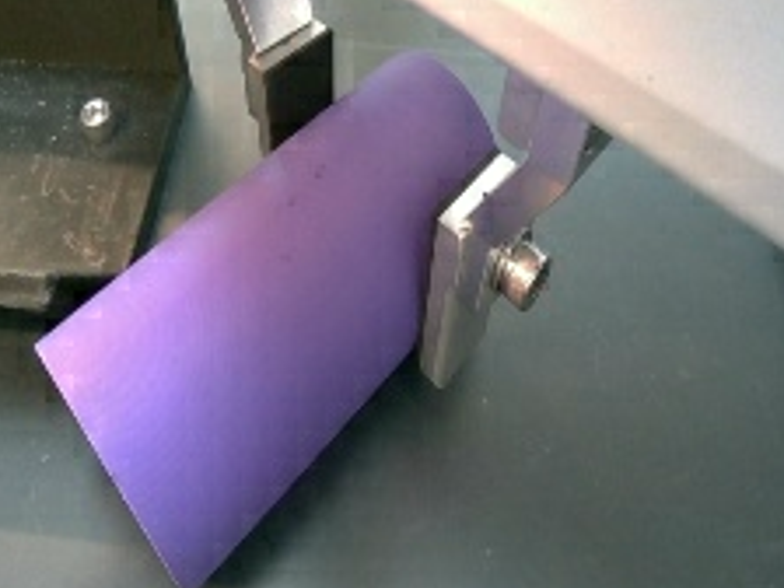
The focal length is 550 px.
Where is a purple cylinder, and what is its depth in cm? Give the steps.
Location: (211, 372)
Endpoints: (109, 472), (468, 177)
Apparent size = √((468 − 109)² + (472 − 177)²) = 465 px
True size ≈ 9.7 cm
Distance = focal length × true size / apparent size = 550 × 9.7 / 465 = 11.5 cm
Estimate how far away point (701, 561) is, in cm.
13.2
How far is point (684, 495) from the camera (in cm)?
13.9
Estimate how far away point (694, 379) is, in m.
0.153
